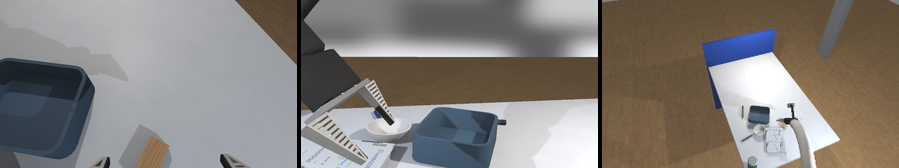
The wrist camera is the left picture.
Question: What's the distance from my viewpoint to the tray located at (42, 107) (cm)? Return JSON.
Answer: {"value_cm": 25.9}

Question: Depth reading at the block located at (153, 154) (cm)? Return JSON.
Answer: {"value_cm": 21.5}

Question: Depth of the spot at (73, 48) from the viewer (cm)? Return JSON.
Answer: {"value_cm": 31.8}

